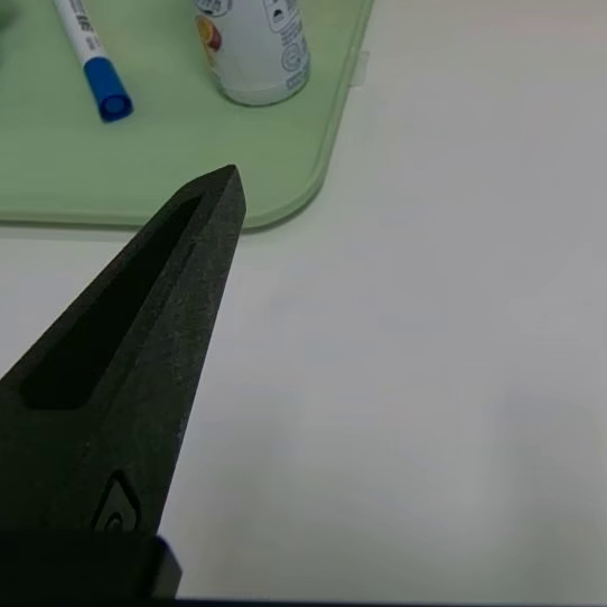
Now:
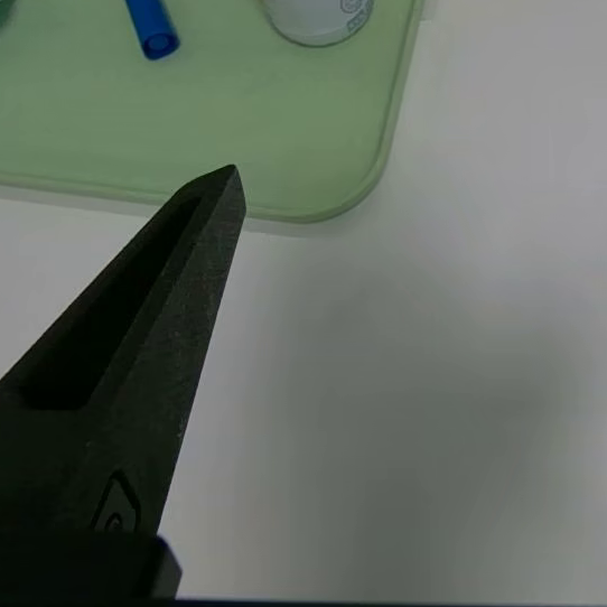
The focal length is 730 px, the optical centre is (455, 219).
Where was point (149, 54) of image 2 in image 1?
[105, 117]
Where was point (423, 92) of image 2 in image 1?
[354, 135]
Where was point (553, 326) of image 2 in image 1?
[480, 300]
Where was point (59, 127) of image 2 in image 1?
[11, 174]
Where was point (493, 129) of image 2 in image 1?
[416, 157]
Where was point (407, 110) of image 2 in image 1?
[339, 148]
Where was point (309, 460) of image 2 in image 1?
[242, 432]
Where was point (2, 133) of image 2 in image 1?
out of view
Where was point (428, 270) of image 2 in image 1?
[360, 264]
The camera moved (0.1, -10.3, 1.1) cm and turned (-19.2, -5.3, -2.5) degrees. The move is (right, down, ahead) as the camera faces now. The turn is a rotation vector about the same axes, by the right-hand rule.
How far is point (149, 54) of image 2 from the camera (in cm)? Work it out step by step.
Same point in image 1: (105, 117)
Lens distortion: small
Without the rotation = (105, 117) rotated by (19.2, 5.3, 2.5) degrees = (162, -161)
Parallax in y = -161 − 54 = -215 px
Pixels from centre = -161 − 219 = -380 px
Depth = (focal length × move down − pixels from centre × move ahead) ÷ parallax = (730 × (-10.3) − (-380) × 1.1) ÷ (-215) = (-7519 − (-418)) ÷ (-215) = -7101 ÷ (-215) = 33.0 cm
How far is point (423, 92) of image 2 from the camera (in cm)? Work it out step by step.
Same point in image 1: (354, 135)
Lens distortion: small
Without the rotation = (354, 135) rotated by (19.2, 5.3, 2.5) degrees = (426, -135)
Parallax in y = -135 − 92 = -227 px
Pixels from centre = -135 − 219 = -354 px
Depth = (focal length × move down − pixels from centre × move ahead) ÷ parallax = (730 × (-10.3) − (-354) × 1.1) ÷ (-227) = (-7519 − (-389.4)) ÷ (-227) = -7129.6 ÷ (-227) = 31.4 cm
